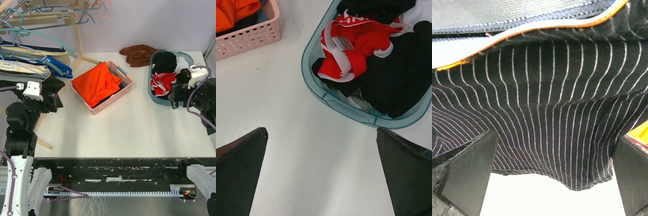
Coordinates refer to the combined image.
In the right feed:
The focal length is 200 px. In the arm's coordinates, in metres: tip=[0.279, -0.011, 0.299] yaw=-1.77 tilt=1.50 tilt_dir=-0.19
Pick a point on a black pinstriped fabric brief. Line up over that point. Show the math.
Black pinstriped fabric brief: pixel (554, 90)
Where the gripper would land: (552, 132)
Gap right in the picture ≈ 0.008 m
Gap up in the picture ≈ 0.002 m
Picture right, in the arm's axes = (cos(yaw), sin(yaw)) = (cos(-1.77), sin(-1.77)) = (-0.198, -0.980)
Picture up, in the arm's axes = (-sin(yaw), cos(yaw)) = (0.980, -0.198)
Move = gap right × picture right + gap up × picture up = 0.008 × (-0.198, -0.980) + 0.002 × (0.980, -0.198) = (0.000, -0.008) m
Target = tip + move = (0.279, -0.011) + (0.000, -0.008) = (0.279, -0.019) m
Distance to move = √(0.000² + (-0.008)²) = 0.008 m
Lined up to begin with (within 0.02 m)? 0.008 < 0.02, so yes
